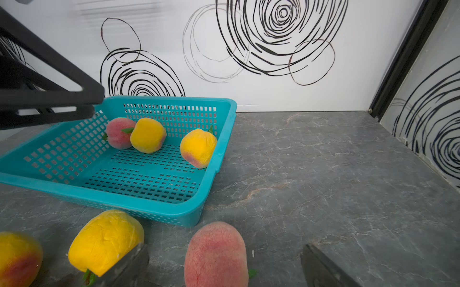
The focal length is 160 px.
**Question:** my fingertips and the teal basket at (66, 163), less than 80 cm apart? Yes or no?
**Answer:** Yes

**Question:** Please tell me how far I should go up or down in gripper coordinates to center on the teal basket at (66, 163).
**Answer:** Down 9.3 cm

